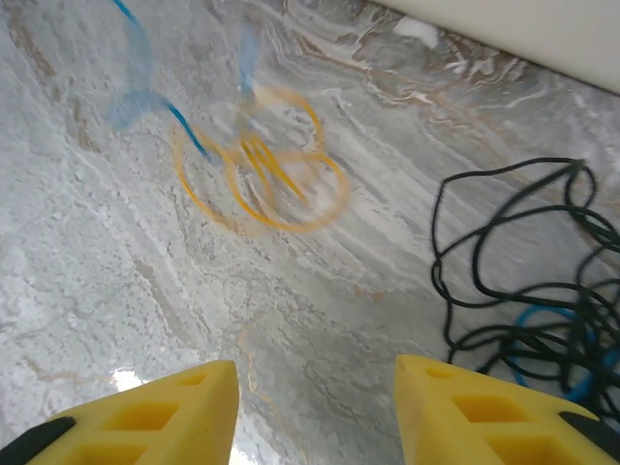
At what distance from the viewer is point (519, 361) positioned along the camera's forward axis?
0.14m

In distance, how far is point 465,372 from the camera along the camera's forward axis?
79 millimetres

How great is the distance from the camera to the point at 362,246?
6.12 inches

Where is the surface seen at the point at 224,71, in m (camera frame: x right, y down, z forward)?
(-0.042, -0.078, 0.182)

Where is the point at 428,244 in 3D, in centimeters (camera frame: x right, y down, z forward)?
(4.7, 0.5, 15.3)

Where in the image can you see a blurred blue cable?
[145, 82]

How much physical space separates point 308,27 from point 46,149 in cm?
14.0

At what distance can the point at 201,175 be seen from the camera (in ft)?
0.56

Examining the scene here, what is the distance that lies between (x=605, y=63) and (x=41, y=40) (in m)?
0.26

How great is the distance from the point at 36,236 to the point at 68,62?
0.09 m

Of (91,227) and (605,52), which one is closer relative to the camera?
(605,52)

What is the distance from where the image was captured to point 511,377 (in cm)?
13.5

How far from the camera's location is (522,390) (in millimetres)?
71

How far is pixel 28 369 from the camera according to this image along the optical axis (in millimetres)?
158

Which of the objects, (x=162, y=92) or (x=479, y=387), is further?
(x=162, y=92)

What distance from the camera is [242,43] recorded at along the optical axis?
0.18 m

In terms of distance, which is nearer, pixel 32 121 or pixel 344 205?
pixel 344 205

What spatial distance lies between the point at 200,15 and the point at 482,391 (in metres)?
0.21
